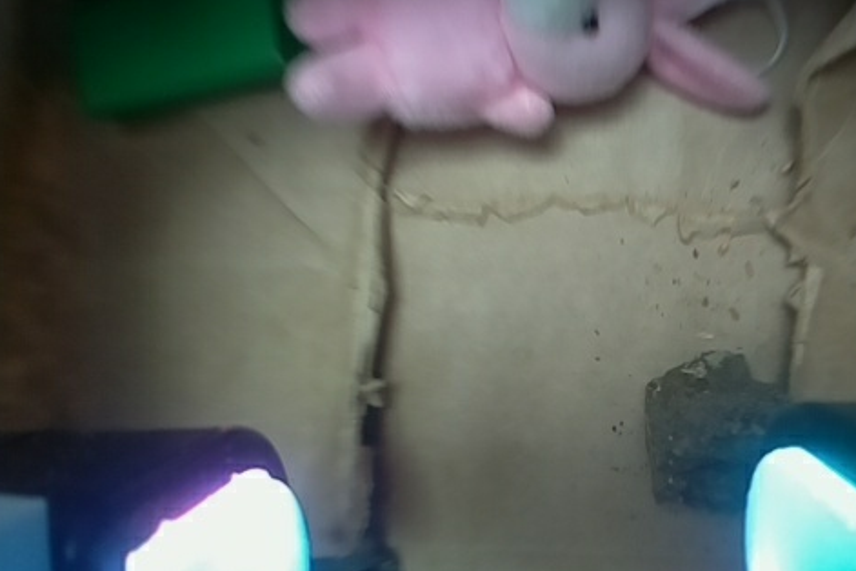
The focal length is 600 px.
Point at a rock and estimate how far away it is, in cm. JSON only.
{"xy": [709, 419], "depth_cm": 15.1}
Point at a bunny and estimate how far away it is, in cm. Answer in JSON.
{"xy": [527, 28], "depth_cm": 12.2}
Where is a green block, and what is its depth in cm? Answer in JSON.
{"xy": [184, 35], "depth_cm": 14.7}
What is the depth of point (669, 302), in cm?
15.6
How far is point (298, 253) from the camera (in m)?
0.167
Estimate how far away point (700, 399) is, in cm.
15.2
